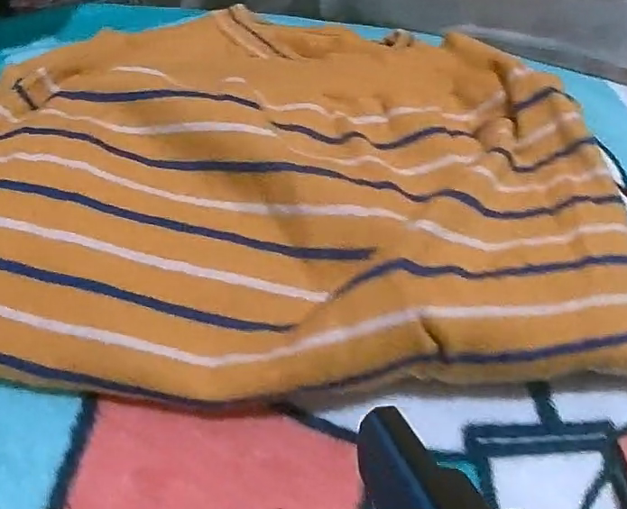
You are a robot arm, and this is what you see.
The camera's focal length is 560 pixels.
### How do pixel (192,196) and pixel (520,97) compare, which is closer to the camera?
pixel (192,196)

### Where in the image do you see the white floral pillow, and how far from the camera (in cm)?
no white floral pillow in view

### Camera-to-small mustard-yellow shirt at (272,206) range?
approx. 26.4 cm

